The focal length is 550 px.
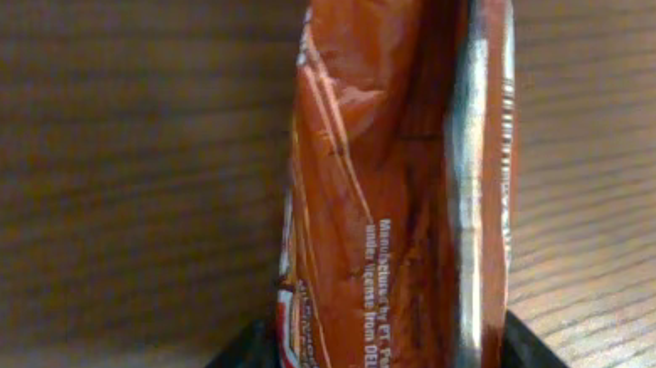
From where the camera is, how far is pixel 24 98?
0.081 m

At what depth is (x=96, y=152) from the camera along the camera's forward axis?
8.5 centimetres

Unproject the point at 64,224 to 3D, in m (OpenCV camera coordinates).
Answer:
(-0.039, 0.006, 0.085)

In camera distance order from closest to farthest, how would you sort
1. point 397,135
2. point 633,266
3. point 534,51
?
point 397,135 → point 534,51 → point 633,266

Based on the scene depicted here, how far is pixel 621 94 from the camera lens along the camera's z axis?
13.1 centimetres

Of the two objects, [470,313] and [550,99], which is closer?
[470,313]

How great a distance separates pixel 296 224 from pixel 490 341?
0.106 ft

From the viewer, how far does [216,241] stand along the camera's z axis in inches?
3.74

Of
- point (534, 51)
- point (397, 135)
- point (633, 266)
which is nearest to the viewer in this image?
point (397, 135)

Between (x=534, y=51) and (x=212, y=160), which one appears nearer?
(x=212, y=160)

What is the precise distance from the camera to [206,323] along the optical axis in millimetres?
97

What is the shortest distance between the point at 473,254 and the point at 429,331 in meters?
0.012

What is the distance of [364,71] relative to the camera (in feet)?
0.241

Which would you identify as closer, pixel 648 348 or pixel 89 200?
pixel 89 200

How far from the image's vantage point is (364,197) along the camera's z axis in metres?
0.074

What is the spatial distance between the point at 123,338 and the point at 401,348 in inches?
1.81

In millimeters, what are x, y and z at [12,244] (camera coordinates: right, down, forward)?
(-46, 9, 83)

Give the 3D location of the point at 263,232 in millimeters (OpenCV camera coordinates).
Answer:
(-11, 9, 98)

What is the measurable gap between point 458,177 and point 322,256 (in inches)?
0.85

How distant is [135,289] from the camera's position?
0.299 feet

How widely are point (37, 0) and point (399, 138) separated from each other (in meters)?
0.055

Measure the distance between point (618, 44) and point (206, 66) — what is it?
0.100m

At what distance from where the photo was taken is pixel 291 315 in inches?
3.12
